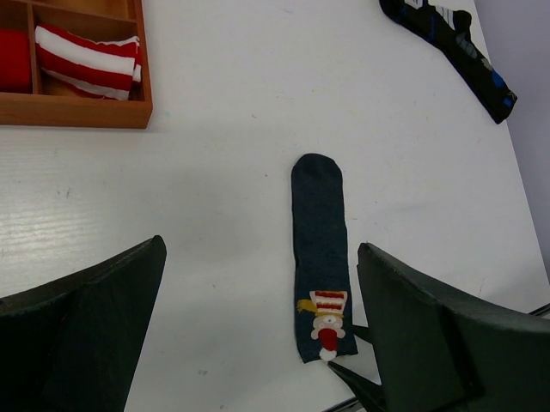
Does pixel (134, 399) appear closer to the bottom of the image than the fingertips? Yes.
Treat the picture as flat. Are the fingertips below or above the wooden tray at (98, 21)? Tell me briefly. In the picture, the fingertips are below the wooden tray at (98, 21).
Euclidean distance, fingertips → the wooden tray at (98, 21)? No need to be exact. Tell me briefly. About 0.29 meters straight-line.
